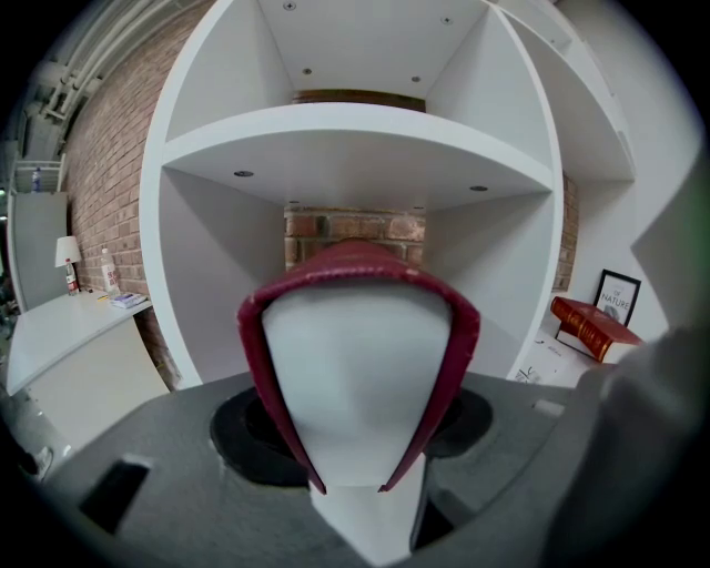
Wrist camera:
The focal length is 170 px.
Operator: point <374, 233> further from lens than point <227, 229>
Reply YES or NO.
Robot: YES.
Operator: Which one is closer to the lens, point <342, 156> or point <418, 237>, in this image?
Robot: point <342, 156>
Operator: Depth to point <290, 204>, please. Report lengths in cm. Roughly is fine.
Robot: 25
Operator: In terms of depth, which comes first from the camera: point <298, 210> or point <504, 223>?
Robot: point <504, 223>
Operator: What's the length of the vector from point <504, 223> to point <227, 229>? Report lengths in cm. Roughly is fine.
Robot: 25
